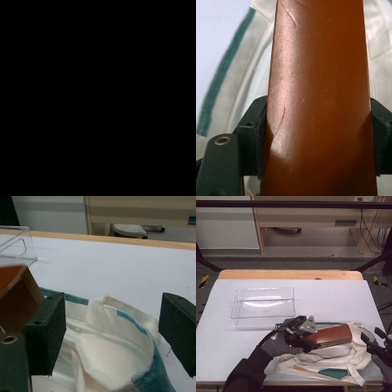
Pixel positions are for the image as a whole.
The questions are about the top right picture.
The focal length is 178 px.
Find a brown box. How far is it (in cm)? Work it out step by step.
Pixel: (319, 101)
Edge pixels: (268, 98), (369, 98)
Apparent span = 369 - 268 = 101 px
Real span ~ 4.8 cm
Depth = focal length * real span / apparent span = 178 * 4.8 / 101 = 8.5 cm
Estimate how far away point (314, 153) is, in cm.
7.6
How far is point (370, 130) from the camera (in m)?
0.079
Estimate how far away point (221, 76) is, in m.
0.156
